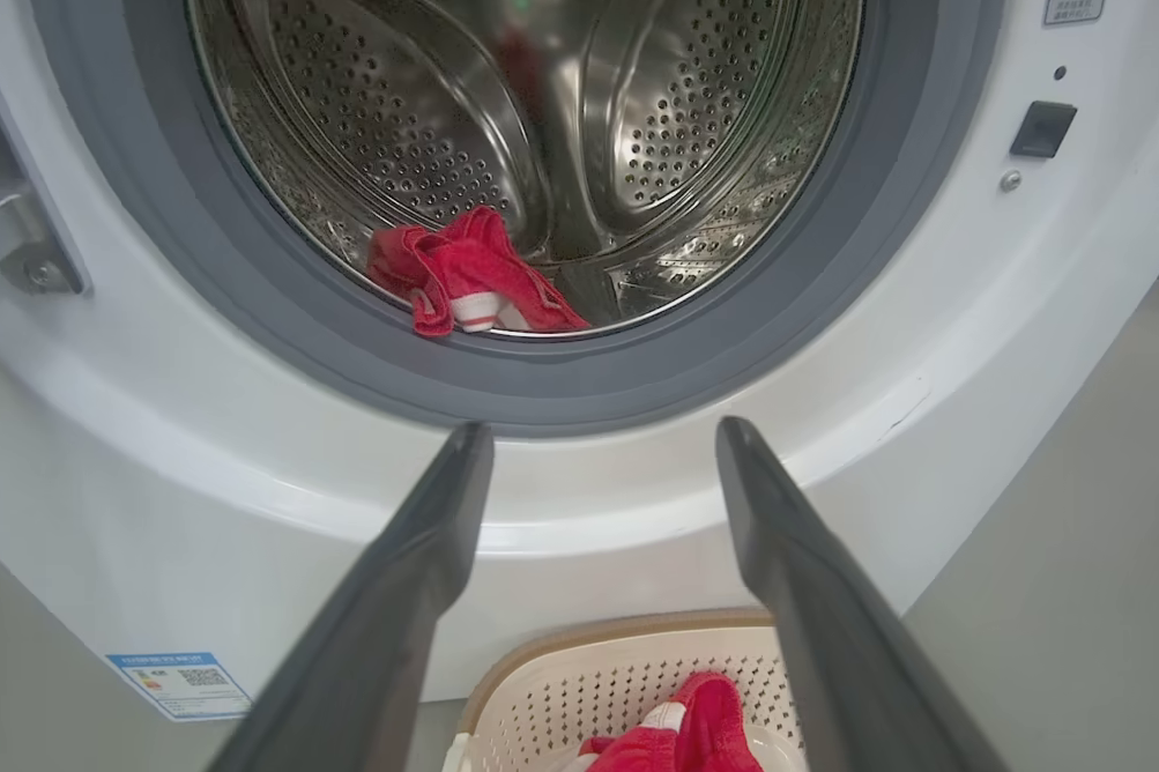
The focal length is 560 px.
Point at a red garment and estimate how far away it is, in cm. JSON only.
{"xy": [455, 271], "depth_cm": 34.0}
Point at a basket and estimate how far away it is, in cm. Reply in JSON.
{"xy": [573, 689], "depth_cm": 42.5}
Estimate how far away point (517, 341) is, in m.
0.360
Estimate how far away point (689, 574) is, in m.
0.386
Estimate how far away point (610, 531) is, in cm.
35.6
